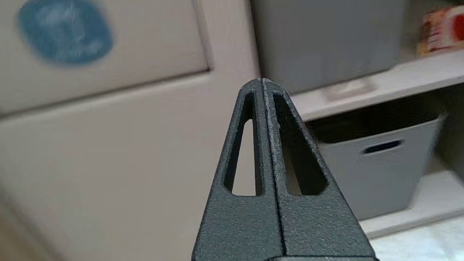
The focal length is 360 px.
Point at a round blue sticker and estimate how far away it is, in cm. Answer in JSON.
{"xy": [63, 25], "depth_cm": 40.8}
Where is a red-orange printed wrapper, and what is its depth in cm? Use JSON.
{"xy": [459, 26], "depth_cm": 61.4}
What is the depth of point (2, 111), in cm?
46.7
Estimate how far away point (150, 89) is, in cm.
47.8
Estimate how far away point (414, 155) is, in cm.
71.4
